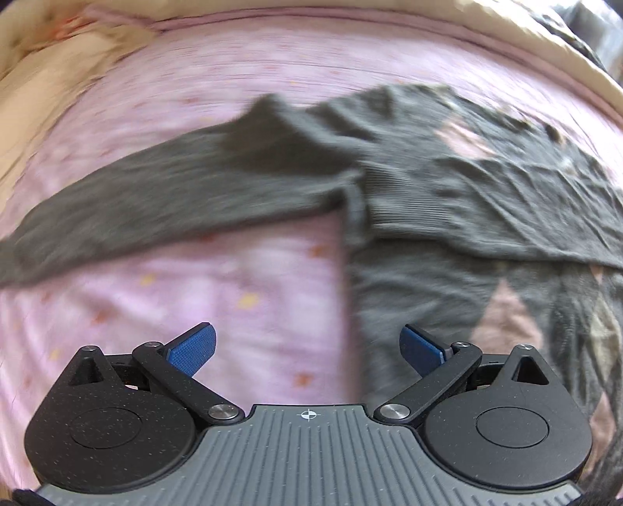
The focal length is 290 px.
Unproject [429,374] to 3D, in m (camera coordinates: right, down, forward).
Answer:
(0.036, 0.034, 0.076)

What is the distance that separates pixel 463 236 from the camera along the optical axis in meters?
0.199

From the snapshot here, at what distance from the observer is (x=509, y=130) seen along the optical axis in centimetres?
26.9

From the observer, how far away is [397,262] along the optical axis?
192mm

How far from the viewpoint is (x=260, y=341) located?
0.176 metres

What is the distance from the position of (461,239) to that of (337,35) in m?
0.413

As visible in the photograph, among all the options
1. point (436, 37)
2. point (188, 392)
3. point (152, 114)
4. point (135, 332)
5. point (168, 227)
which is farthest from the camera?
point (436, 37)

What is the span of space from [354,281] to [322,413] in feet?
0.427

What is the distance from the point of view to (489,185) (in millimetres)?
214

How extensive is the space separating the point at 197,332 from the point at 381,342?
109 mm

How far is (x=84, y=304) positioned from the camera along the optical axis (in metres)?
0.183

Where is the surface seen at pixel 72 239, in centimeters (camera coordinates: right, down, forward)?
(-21.4, -1.9, 20.2)

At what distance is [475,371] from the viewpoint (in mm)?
81

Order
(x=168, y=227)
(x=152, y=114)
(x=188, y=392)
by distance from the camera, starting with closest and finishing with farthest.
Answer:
(x=188, y=392) < (x=168, y=227) < (x=152, y=114)

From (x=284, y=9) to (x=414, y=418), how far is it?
0.669 meters

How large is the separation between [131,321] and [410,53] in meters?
0.511

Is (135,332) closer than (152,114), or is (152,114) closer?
(135,332)

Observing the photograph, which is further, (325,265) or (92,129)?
(92,129)

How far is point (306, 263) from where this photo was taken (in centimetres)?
19.9

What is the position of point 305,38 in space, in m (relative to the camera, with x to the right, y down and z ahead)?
(-0.004, -0.359, 0.373)

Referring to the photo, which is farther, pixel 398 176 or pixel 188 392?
pixel 398 176

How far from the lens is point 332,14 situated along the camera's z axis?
1.422 ft

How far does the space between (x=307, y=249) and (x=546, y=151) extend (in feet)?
1.111
